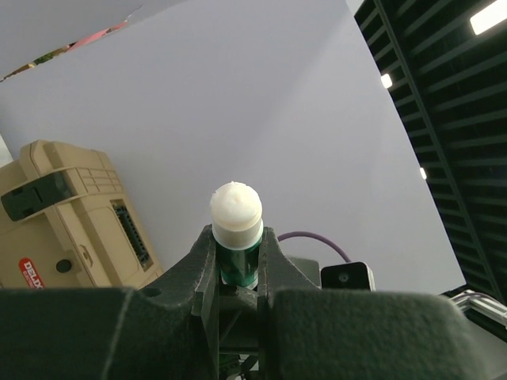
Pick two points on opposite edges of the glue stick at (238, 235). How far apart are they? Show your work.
True span ≈ 1.8 cm
Endpoints: (214, 237), (262, 234)
Span in the image = sqrt((262 - 214)^2 + (237 - 234)^2) = 48 px
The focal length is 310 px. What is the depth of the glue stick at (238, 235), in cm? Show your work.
Depth = focal length * true span / span in the image = 310 * 1.8 / 48 = 11.6 cm
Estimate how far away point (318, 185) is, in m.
0.82
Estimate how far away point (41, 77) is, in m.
0.80
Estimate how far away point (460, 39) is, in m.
2.06
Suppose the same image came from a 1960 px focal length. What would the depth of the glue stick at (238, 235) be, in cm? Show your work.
Depth = focal length * true span / span in the image = 1960 * 1.8 / 48 = 73.5 cm
